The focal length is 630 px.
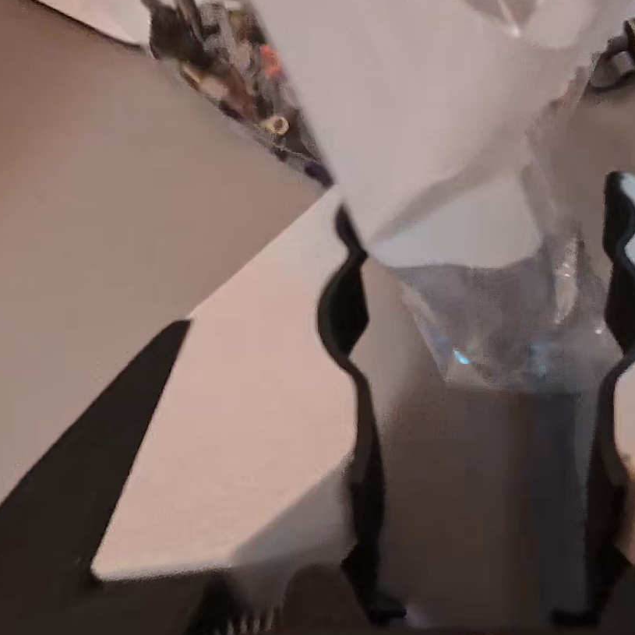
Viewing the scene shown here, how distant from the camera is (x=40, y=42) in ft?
0.708

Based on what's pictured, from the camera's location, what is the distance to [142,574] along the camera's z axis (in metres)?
0.070

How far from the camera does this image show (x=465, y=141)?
0.065 meters

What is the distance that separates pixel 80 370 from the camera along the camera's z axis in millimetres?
196

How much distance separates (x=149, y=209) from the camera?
7.82 inches

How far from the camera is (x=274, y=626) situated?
0.075 metres

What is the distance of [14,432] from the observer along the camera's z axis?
7.81 inches
